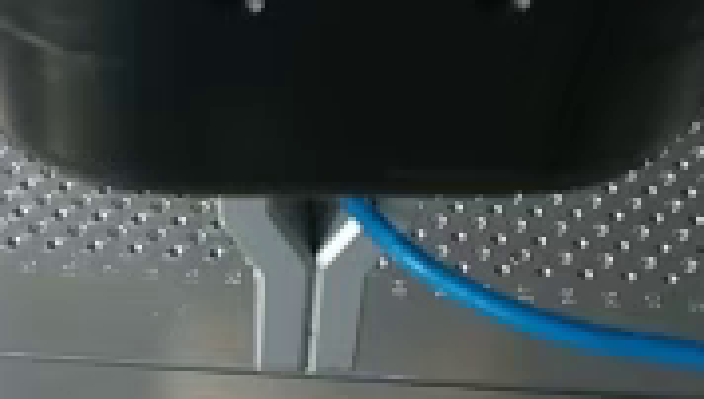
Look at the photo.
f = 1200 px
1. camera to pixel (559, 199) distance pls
roughly 25.0 in
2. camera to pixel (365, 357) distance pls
roughly 21.6 in
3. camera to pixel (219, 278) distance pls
roughly 22.5 in
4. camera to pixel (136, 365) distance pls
roughly 20.9 in
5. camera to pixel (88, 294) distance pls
roughly 21.9 in
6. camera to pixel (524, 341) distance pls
roughly 22.2 in
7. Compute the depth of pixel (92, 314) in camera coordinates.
roughly 21.6 in
